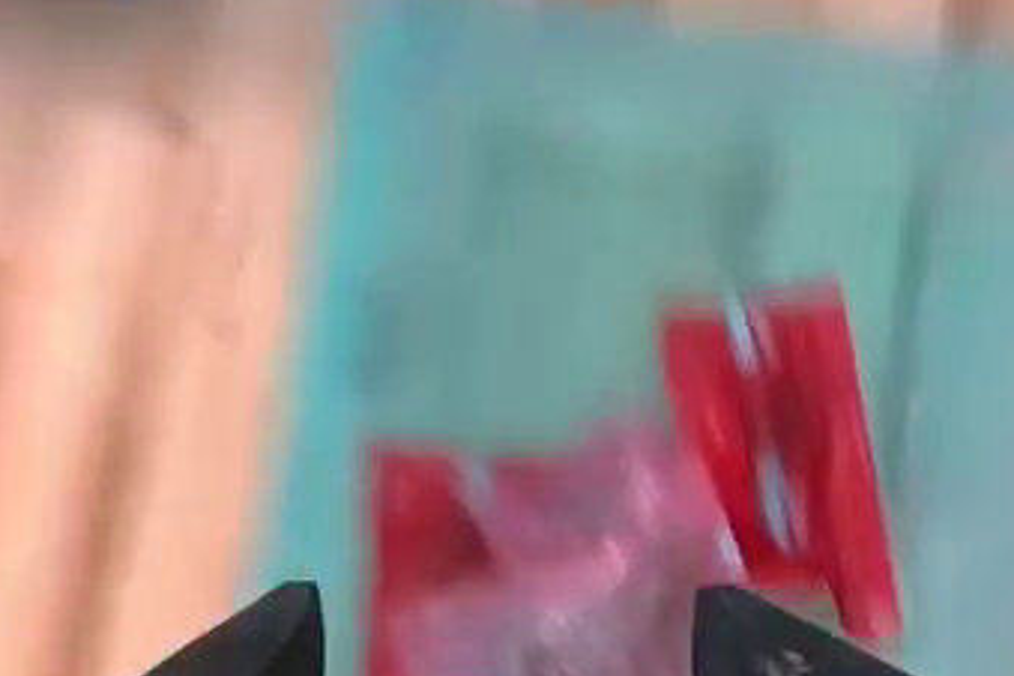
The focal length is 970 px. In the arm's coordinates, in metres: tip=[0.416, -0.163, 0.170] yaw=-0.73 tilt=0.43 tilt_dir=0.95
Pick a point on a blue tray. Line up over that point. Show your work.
Blue tray: at (593, 163)
Going straight down, the gripper lands at: (498, 579)
Gap right in the picture ≈ 0.031 m
Gap up in the picture ≈ 0.129 m
Picture right, in the arm's axes = (cos(yaw), sin(yaw)) = (cos(-0.73), sin(-0.73)) = (0.745, -0.667)
Picture up, in the arm's axes = (-sin(yaw), cos(yaw)) = (0.667, 0.745)
Move = gap right * picture right + gap up * picture up = 0.031 * (0.745, -0.667) + 0.129 * (0.667, 0.745) = (0.109, 0.075) m
Target = tip + move = (0.416, -0.163) + (0.109, 0.075) = (0.525, -0.088) m
Length of the move = sqrt(0.109^2 + 0.075^2) = 0.132 m
Lined up to begin with (within 0.02 m)? 0.132 >= 0.02, so no
